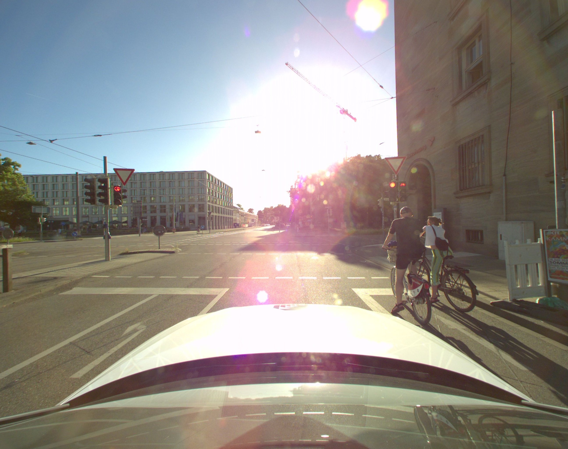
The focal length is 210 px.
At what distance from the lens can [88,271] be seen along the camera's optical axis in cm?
713

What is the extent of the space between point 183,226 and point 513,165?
3262 inches

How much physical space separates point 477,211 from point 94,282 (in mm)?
13169

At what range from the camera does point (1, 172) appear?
40.5 metres

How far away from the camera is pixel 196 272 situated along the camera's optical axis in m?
7.03

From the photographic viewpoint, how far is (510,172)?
23.5 feet

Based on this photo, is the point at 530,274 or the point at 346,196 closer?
the point at 530,274

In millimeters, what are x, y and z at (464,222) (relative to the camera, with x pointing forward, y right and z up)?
(9097, 7544, 37)

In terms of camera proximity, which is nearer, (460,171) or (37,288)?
(37,288)

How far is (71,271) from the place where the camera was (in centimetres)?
706

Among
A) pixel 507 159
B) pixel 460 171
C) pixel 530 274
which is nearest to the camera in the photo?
pixel 530 274

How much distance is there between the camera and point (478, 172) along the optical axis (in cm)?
841

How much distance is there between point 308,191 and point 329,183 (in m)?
5.28

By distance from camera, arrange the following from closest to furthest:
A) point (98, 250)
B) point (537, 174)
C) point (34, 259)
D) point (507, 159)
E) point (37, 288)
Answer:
point (37, 288) → point (537, 174) → point (507, 159) → point (34, 259) → point (98, 250)

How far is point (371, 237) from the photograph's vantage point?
2078cm

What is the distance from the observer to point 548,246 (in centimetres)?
360

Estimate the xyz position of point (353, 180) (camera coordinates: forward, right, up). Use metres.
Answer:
(42.46, 13.05, 8.48)

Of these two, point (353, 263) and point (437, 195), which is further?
point (437, 195)

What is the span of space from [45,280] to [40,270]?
2.50m

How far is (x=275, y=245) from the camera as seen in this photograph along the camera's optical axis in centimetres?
1555

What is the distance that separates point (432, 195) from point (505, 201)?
12.3ft

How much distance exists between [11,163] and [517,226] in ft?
238

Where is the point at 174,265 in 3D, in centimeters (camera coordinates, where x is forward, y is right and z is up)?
(816, -435, -160)
